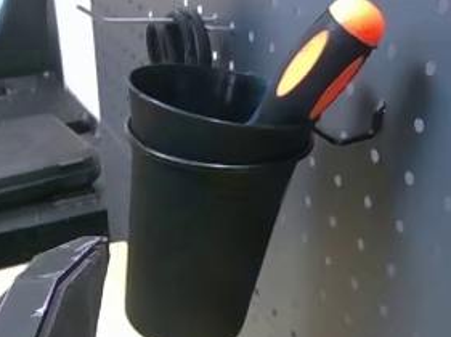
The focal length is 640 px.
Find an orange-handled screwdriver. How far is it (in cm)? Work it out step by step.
Pixel: (333, 52)
Endpoints: (280, 123), (368, 1)
Apparent span = sqrt((368 - 280)^2 + (123 - 1)^2) = 150 px
Physical span ≈ 5.6 cm
Depth = focal length * physical span / apparent span = 640 * 5.6 / 150 = 23.9 cm
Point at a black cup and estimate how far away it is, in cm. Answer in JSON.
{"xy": [201, 220], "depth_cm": 26.3}
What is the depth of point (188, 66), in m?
0.300
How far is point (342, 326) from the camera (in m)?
0.353
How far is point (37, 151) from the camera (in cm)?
105.2
